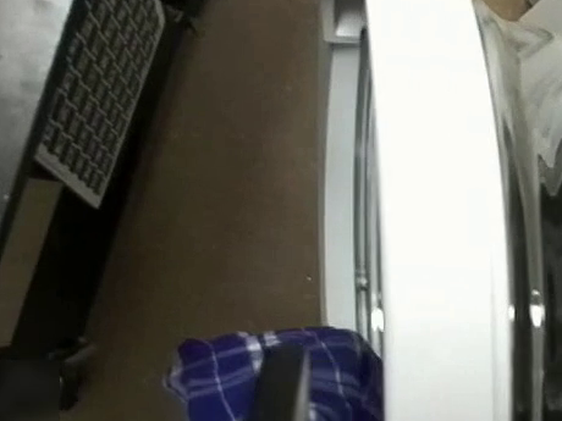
[request] Is the door near 439,203 more than 710 mm from where the picture was taken? (yes/no)
[reply] No
[request] Assess if pixel 426,179 is at a larger distance from the camera than pixel 253,65. (yes/no)
[reply] No
[request] How far away does pixel 280,46 sit from the point where this was shot?
[reply] 1126 mm
